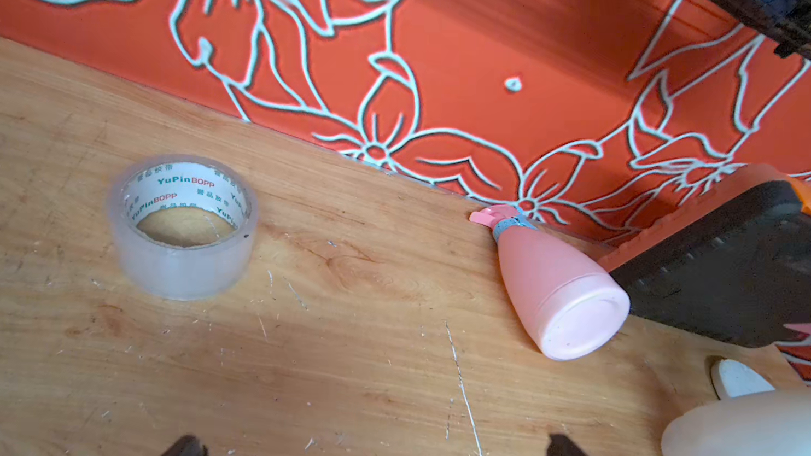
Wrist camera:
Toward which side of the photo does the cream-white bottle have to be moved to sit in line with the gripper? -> left
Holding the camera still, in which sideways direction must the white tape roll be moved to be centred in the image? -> right
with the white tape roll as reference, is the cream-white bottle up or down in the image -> down
